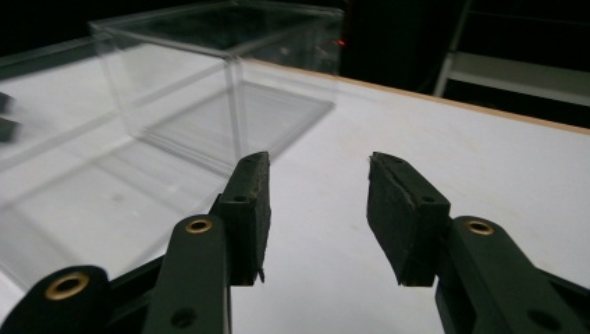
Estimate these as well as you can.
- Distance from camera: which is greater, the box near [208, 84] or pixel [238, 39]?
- Pixel [238, 39] is farther.
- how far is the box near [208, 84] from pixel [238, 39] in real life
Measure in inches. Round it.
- Around 8 in.
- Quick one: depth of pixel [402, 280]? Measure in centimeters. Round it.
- Roughly 8 cm.
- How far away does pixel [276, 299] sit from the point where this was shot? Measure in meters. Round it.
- Depth: 0.18 m.
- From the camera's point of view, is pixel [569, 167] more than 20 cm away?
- Yes
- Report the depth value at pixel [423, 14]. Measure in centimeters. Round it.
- Somewhere near 129 cm.
